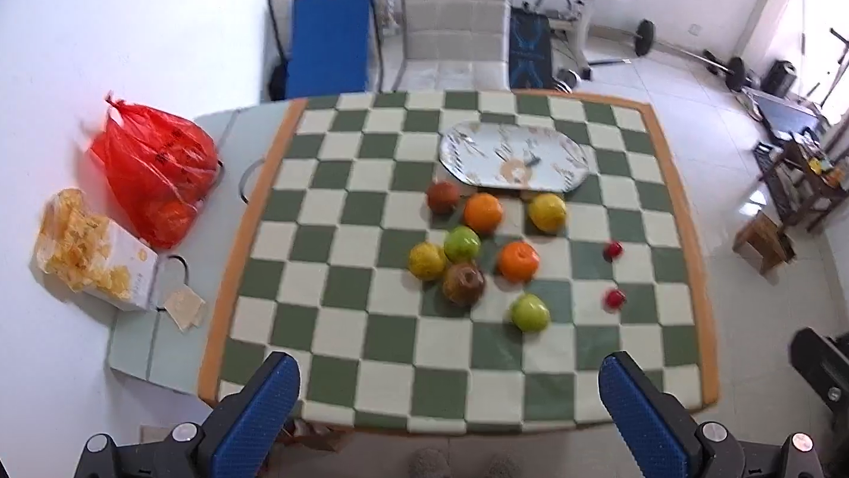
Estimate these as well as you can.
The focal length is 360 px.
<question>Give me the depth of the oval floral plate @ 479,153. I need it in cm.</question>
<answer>Roughly 67.0 centimetres from the viewpoint.</answer>
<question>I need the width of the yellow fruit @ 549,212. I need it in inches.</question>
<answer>I'd put it at 2.5 inches.</answer>
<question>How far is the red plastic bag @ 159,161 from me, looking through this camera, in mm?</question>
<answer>Looks like 498 millimetres.</answer>
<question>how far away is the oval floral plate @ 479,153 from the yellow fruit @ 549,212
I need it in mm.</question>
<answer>Best guess: 188 millimetres.</answer>
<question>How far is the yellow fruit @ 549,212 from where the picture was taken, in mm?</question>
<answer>568 millimetres from the camera.</answer>
